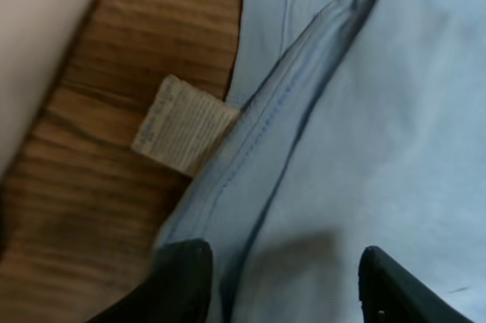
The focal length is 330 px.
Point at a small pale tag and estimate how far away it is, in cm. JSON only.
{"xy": [191, 119], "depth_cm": 10.7}
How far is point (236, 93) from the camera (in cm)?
10.9
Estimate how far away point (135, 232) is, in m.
0.106
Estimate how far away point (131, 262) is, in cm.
10.7
